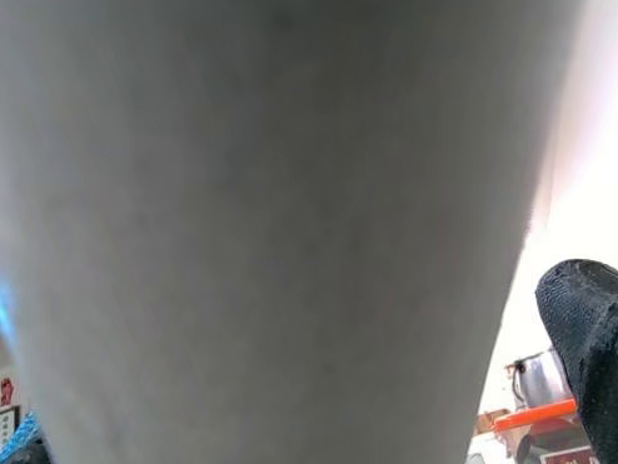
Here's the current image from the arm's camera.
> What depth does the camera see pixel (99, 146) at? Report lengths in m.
About 0.051 meters from the camera.
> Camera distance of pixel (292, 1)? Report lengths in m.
Pixel (292, 1) sits about 0.046 meters away.
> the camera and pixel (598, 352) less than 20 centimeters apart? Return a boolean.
true
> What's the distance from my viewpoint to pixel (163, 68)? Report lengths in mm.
It's 48 millimeters away.
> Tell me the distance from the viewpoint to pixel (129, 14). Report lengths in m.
I'd say 0.047 meters.
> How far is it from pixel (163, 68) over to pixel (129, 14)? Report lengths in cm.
Around 0.5 centimeters.
